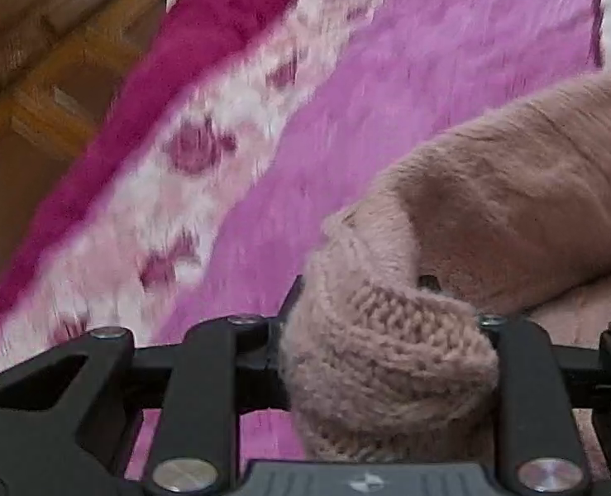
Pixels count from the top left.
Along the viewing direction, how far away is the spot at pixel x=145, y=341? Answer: 57.8 centimeters or so.
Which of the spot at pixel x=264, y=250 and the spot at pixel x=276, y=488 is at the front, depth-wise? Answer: Should be the spot at pixel x=276, y=488.
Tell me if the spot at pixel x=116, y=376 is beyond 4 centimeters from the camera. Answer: Yes.
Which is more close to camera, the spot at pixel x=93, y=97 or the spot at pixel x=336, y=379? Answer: I'd say the spot at pixel x=336, y=379.
